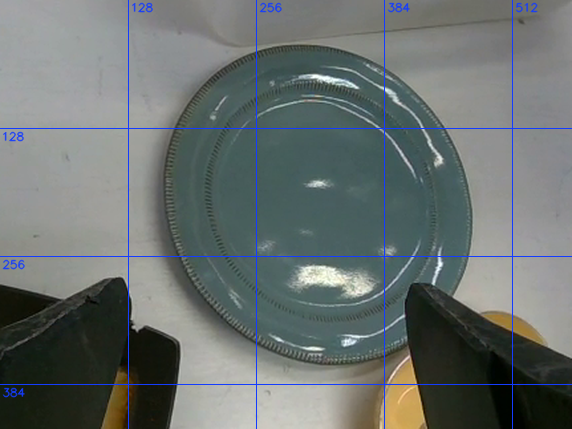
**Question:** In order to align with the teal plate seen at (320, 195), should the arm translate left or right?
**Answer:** My answer: right.

